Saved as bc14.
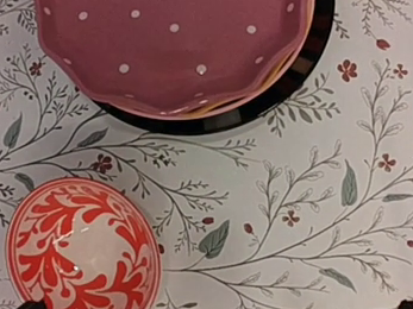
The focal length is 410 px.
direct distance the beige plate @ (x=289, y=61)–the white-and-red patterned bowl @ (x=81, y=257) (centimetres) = 21.3
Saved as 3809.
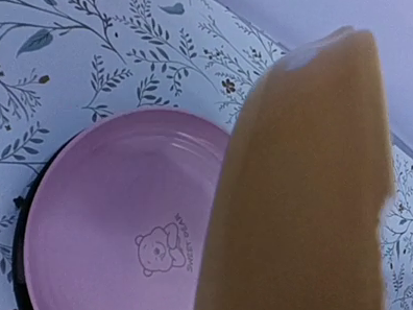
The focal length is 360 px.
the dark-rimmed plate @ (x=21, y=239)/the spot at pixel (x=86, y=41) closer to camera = dark-rimmed plate @ (x=21, y=239)
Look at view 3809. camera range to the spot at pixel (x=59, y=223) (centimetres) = 20.2
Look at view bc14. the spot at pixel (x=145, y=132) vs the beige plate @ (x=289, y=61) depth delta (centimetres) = 4.8
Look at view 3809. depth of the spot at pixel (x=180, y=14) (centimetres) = 32.2
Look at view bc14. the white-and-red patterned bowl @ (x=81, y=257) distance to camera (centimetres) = 30.0
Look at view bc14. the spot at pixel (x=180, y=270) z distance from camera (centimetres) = 30.7
